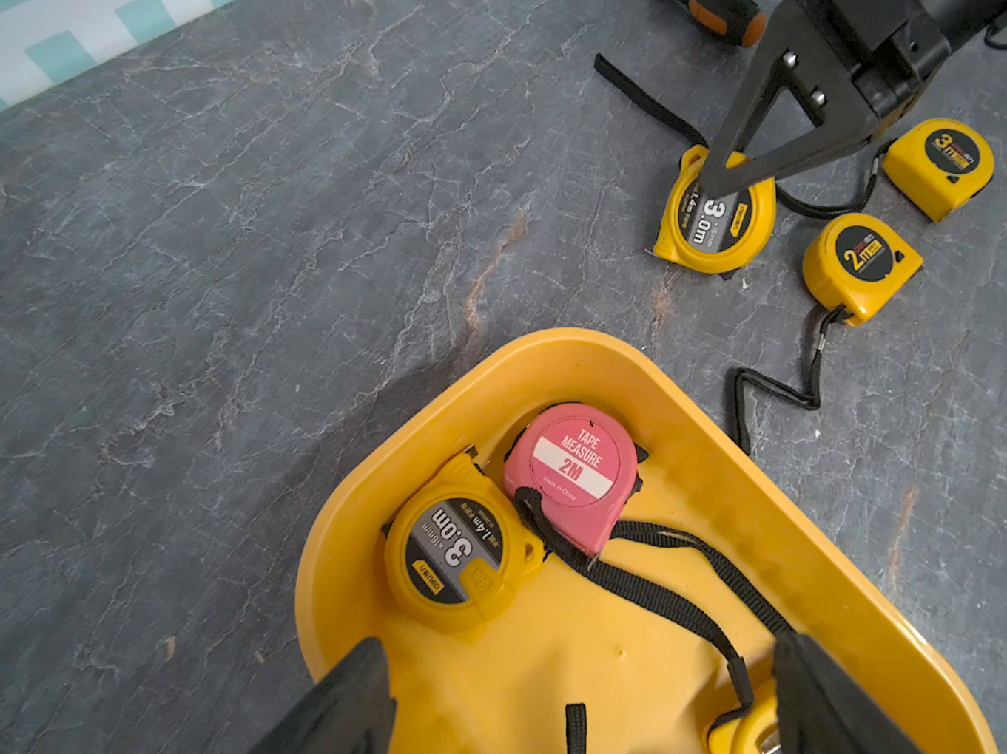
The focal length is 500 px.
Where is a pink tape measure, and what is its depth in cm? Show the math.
Location: (577, 455)
Edge pixels: (526, 429), (624, 506)
Size in the image = sqrt((624 - 526)^2 + (506 - 429)^2) = 125 px
True size: about 5.7 cm
Depth = focal length * true size / size in the image = 500 * 5.7 / 125 = 22.8 cm
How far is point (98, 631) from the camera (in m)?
0.219
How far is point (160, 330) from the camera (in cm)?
26.9
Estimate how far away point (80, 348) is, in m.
0.263
